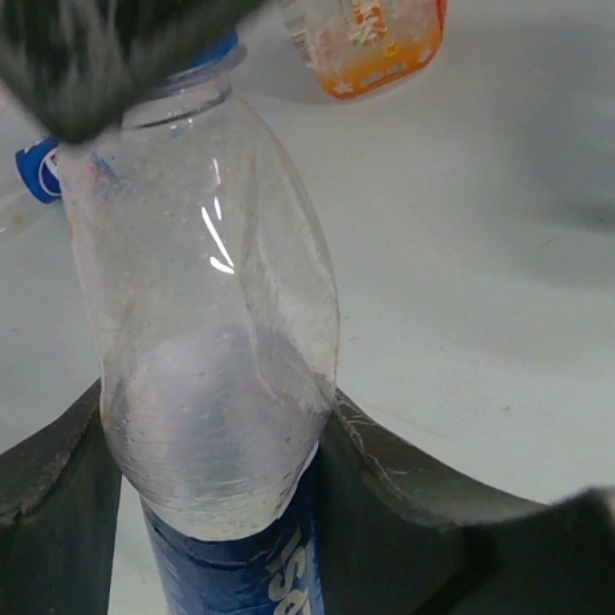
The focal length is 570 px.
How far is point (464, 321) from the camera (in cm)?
36.4
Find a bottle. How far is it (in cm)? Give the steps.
Pixel: (365, 40)
Edge pixels: (297, 49), (438, 49)
Apparent size = 438 − 297 = 141 px
Actual size ≈ 11.6 cm
Depth = focal length × actual size / apparent size = 570 × 11.6 / 141 = 46.9 cm
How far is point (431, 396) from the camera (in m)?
0.350
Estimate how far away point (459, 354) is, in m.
0.355
